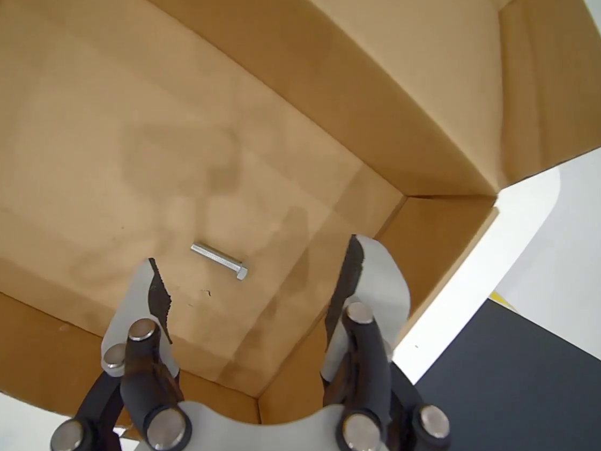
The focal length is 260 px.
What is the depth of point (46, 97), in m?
0.14
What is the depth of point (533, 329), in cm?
62.6
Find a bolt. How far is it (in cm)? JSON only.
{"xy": [219, 261], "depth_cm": 17.0}
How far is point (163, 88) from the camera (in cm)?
14.3
